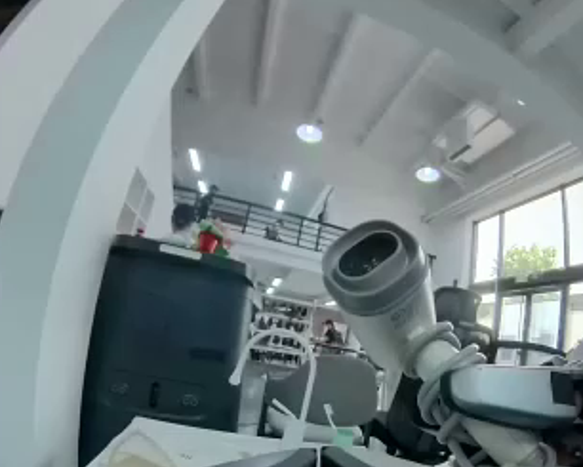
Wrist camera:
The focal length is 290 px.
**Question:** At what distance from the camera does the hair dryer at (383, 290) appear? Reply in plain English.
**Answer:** The z-distance from the camera to the hair dryer at (383, 290) is 17.6 cm.

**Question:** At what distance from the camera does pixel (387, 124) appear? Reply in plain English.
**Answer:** The z-distance from the camera to pixel (387, 124) is 586.8 cm.

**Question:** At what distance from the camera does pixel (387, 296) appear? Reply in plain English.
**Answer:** The z-distance from the camera to pixel (387, 296) is 17.7 cm.

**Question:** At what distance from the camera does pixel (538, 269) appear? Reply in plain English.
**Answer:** The z-distance from the camera to pixel (538, 269) is 427.9 cm.

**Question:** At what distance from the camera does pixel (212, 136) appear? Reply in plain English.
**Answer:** The z-distance from the camera to pixel (212, 136) is 631.0 cm.

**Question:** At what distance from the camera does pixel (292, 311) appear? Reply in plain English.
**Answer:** The z-distance from the camera to pixel (292, 311) is 672.3 cm.

